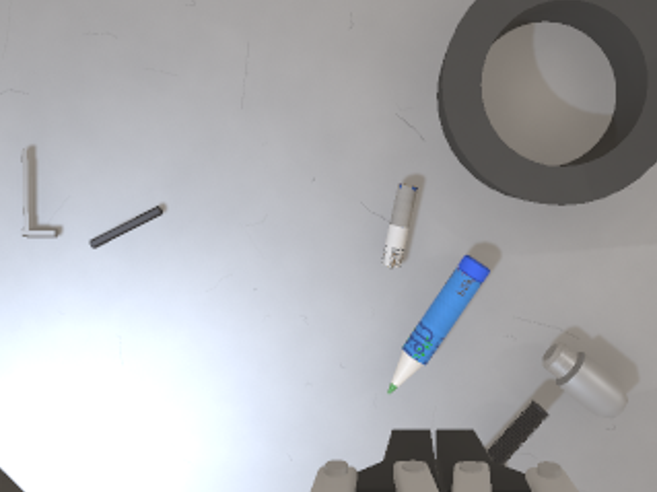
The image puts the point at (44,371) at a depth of 41 cm.
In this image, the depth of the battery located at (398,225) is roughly 37 cm.
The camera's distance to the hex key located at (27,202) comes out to 40 cm.
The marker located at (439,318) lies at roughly 37 cm from the camera.
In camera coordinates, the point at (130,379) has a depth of 41 cm.
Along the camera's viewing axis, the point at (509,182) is 33 cm out.
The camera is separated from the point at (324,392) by 39 cm.
